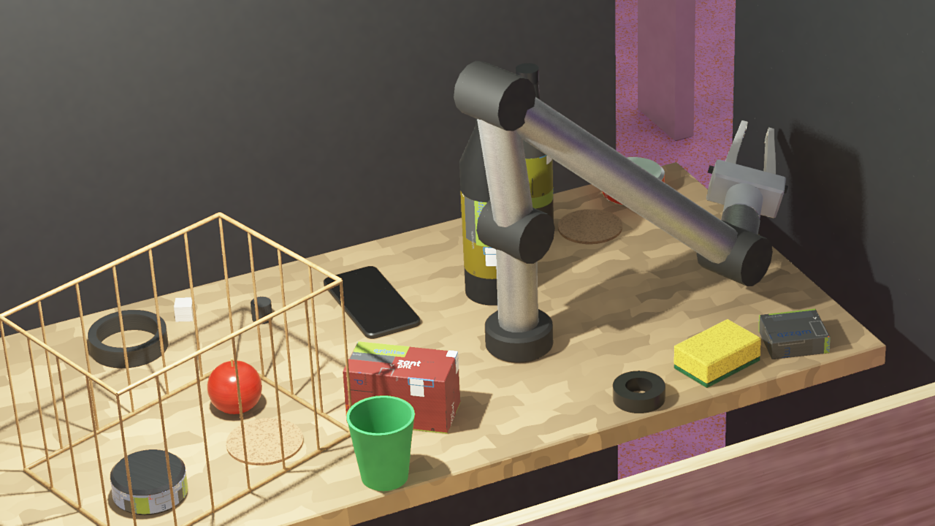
Tell me the distance between the box seen at <794, 334> and the phone seen at <373, 302>. Give it in m. Just the number.

0.53

depth from camera for the phone seen at <373, 302>
Give it in m. Just the number.

2.98

Tell me the distance from the viewpoint to the cup seen at <382, 440>. Give it in m. Just the number.

2.61

In this image, is the box seen at <794, 334> over 3.6 m away from the camera?

no

What's the camera's distance to the coaster seen at <590, 226>, in m? Just the number.

3.13

Could you check if the spot at pixel <664, 237> is closer to the camera than 1 m?

no

